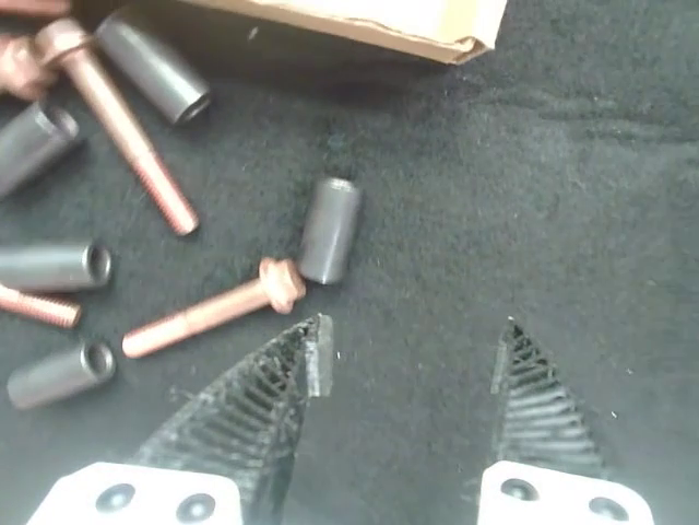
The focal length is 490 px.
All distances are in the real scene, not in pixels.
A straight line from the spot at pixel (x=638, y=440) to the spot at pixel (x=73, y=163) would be 0.241m long.
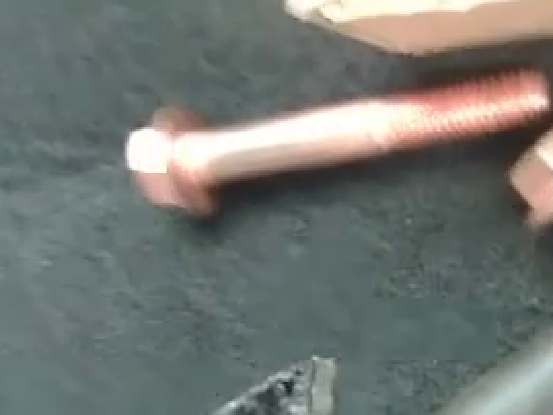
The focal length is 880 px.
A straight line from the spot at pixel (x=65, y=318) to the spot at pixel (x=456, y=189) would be 0.103m long.
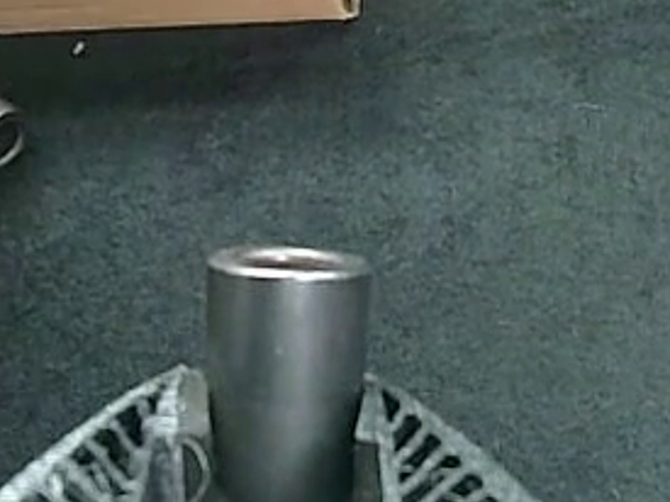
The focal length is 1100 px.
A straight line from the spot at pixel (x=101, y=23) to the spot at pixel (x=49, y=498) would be 0.177m long.
